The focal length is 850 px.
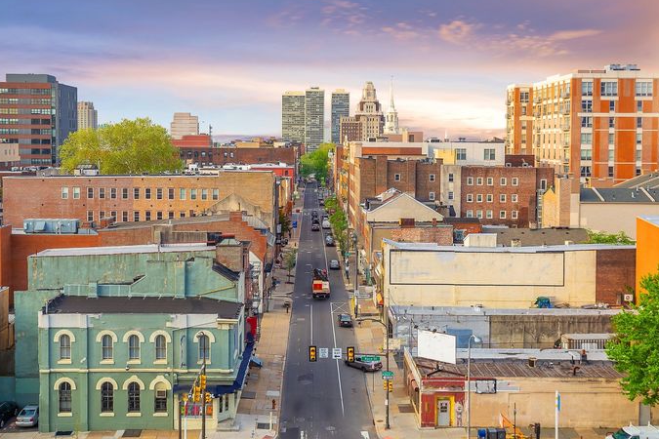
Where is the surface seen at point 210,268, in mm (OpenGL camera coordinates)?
(-7801, -3231, -55820)

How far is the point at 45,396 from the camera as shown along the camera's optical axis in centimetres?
5149

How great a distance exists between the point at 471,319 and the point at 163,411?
25.4 metres

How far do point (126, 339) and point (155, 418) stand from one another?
16.7 feet

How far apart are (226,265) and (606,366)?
26.8m

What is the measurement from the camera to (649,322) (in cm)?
4798

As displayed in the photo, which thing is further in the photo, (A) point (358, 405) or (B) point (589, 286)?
(B) point (589, 286)

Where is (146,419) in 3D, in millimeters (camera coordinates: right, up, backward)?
(-11147, -12251, -51823)

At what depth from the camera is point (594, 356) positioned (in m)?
57.5

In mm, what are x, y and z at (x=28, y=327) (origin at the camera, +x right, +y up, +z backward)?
(-19735, -7081, -55715)

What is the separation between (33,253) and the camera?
7848 centimetres

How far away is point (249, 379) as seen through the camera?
63.1 m

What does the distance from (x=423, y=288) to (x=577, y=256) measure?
13990 mm

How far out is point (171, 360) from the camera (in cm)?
5179

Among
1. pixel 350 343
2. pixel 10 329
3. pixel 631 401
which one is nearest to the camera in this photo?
pixel 631 401

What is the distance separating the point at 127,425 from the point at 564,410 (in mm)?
26682

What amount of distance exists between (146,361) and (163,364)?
1.02m

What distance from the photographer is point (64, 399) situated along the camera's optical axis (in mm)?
51842

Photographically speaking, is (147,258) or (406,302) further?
(406,302)

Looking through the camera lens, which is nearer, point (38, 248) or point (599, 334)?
point (599, 334)

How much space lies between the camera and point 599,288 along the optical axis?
76284mm

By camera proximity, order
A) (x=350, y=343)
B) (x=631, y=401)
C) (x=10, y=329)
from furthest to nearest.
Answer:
1. (x=350, y=343)
2. (x=10, y=329)
3. (x=631, y=401)

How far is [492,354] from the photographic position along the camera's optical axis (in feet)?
189
